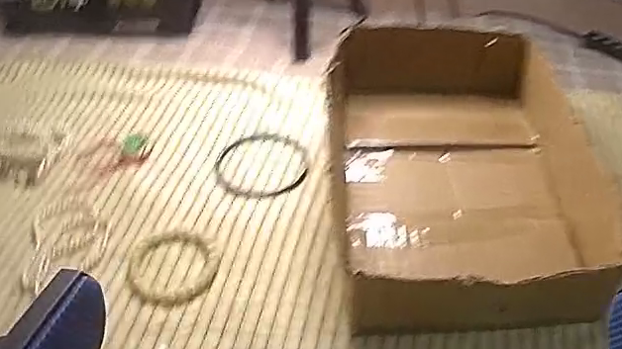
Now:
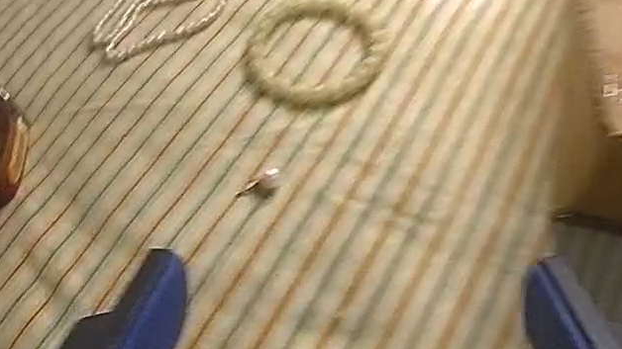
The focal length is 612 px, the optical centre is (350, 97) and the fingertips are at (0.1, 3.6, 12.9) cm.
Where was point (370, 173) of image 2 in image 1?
[225, 335]
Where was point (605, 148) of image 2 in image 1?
[354, 285]
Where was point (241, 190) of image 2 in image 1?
out of view
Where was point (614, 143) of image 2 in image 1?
[356, 280]
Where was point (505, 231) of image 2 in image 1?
out of view
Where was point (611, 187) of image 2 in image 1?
[372, 307]
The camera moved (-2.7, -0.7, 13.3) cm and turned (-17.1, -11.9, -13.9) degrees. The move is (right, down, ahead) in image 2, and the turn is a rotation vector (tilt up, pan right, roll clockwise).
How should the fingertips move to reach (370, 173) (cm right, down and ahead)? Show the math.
In image 1: (225, 335)
Lens distortion: too large to triangulate
Depth by eye: about 24.0 cm
Right of the camera = (x - centre x) * depth / focal length = (370 - 350) * 24.0 / 612 = 0.8 cm
Down from the camera = (y - centre y) * depth / focal length = (173 - 97) * 24.0 / 612 = 3.0 cm
Offset = (right, down, depth) - fingertips = (0.8, 3.0, 24.0) - (0.1, 3.6, 12.9) = (0.7, -0.6, 11.1) cm
Between the fingers? no
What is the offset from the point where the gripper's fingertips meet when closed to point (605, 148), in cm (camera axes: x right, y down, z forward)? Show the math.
In image 1: (354, 285)
Lens distortion: too large to triangulate
Depth by eye: about 18.3 cm
Right of the camera: about 8.1 cm
Down from the camera: about 1.6 cm
Offset = (right, down, depth) - fingertips = (8.1, 1.6, 18.3) - (0.1, 3.6, 12.9) = (8.0, -2.0, 5.4) cm
Between the fingers? no
